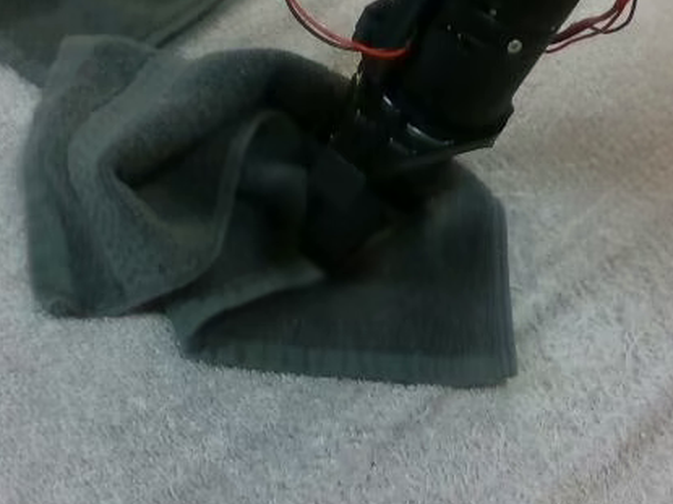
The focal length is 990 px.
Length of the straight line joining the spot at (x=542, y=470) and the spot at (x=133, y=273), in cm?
19.5 cm

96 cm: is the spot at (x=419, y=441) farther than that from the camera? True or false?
false

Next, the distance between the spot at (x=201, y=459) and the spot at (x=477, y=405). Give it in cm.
12.3 cm

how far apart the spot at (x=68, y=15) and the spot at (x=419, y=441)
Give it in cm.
28.2 cm

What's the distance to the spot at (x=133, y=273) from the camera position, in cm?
42.6 cm

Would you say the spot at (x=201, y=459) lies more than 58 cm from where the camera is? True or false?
false

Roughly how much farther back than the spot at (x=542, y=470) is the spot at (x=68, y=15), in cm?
9.9 cm

